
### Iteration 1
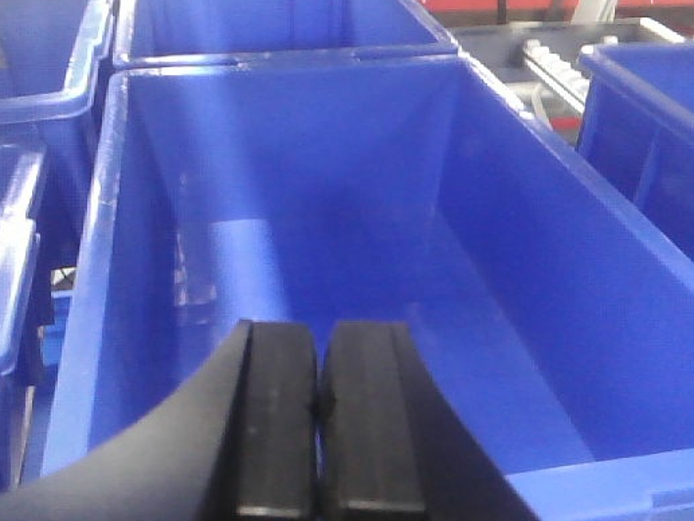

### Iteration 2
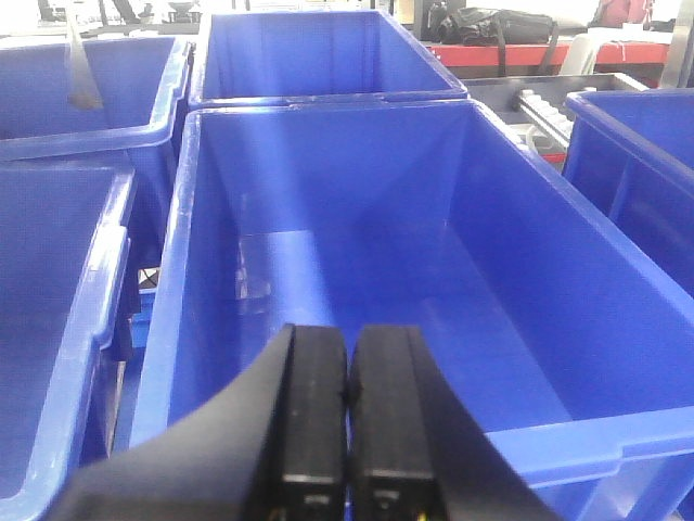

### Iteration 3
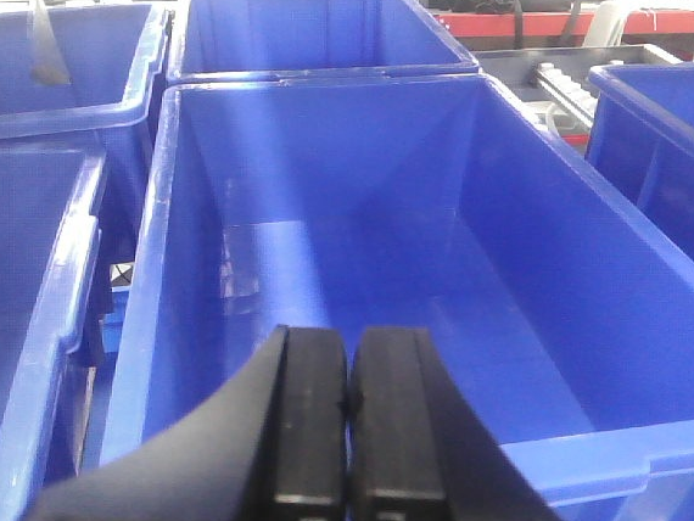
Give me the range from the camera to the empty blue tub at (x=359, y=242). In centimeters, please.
68.6
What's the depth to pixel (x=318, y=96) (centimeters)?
63.0
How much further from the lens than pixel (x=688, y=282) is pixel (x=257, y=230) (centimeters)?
31.1
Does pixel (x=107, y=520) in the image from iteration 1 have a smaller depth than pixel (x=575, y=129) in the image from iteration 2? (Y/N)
Y
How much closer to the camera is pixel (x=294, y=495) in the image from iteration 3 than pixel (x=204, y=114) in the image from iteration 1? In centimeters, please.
54.2
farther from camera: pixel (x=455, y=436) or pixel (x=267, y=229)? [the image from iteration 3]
pixel (x=267, y=229)
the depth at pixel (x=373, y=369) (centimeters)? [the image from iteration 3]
10.5
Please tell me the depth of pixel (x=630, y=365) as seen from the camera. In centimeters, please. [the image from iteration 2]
40.3
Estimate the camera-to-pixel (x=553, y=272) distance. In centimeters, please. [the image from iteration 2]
49.6
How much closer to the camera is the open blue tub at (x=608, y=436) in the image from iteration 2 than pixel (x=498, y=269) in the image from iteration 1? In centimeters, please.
33.6
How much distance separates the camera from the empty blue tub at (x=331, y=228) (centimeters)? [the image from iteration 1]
70.2
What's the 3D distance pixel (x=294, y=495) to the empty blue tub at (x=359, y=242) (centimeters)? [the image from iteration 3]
60.7
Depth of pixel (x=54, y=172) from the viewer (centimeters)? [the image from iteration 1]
51.3
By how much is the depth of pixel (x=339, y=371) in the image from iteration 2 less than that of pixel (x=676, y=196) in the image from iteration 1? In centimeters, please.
48.1
